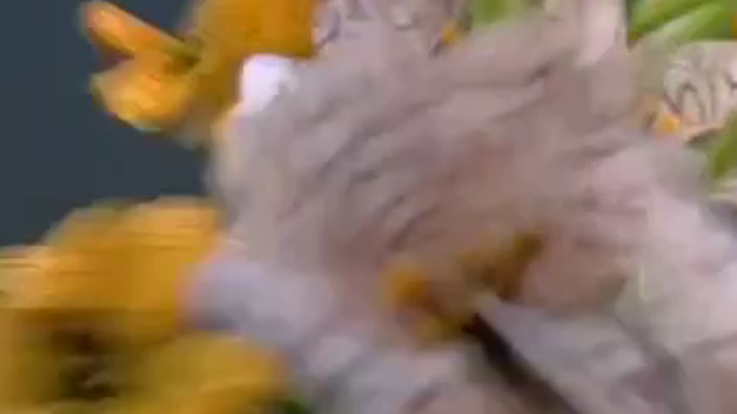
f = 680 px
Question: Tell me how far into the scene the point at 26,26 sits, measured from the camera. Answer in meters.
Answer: 0.462

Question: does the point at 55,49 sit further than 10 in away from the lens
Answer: Yes

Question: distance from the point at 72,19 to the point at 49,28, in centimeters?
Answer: 1.5

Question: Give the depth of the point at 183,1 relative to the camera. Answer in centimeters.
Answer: 45.9

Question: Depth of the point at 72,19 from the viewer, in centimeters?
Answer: 46.0

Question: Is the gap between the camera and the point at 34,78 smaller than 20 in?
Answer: Yes

